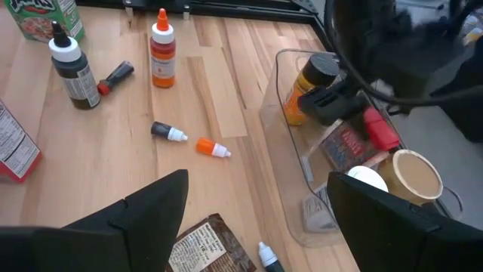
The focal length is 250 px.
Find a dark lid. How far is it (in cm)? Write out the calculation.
Location: (321, 68)
Endpoints: (308, 60), (334, 78)
Size in the image = √((334 − 308)² + (78 − 60)²) = 32 px
Real size ≈ 4.1 cm
Depth = focal length × real size / size in the image = 250 × 4.1 / 32 = 32.0 cm
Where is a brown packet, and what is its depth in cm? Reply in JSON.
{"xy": [208, 251], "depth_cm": 27.5}
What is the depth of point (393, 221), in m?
0.067
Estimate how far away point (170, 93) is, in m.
0.386
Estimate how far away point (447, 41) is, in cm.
20.9
